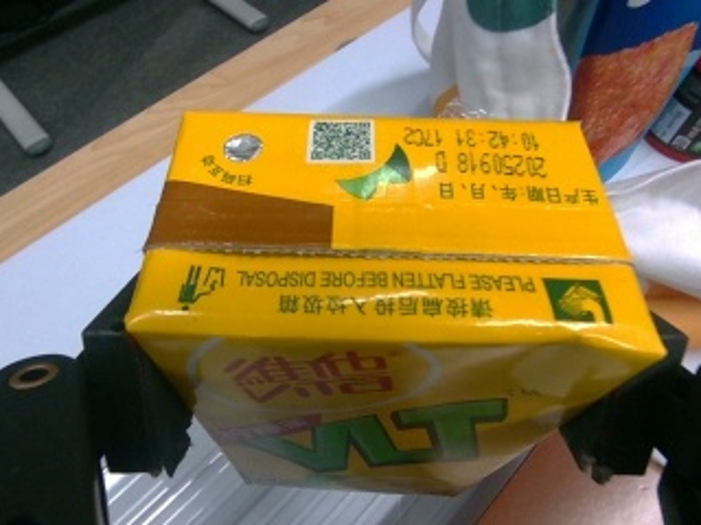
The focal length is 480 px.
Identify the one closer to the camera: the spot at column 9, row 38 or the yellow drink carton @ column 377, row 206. Of the two, the spot at column 9, row 38 and the yellow drink carton @ column 377, row 206, the one nearest the camera is the yellow drink carton @ column 377, row 206.
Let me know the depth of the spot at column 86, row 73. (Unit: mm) Seen from the camera, the spot at column 86, row 73 lies at a depth of 1385 millimetres.
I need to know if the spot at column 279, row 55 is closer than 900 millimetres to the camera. Yes.
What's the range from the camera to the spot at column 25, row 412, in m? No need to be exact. From the lens, the spot at column 25, row 412 is about 0.06 metres away.
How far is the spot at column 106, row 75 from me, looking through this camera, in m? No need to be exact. Along the camera's viewing axis, the spot at column 106, row 75 is 1.38 metres out.
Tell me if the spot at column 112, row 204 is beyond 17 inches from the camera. No.
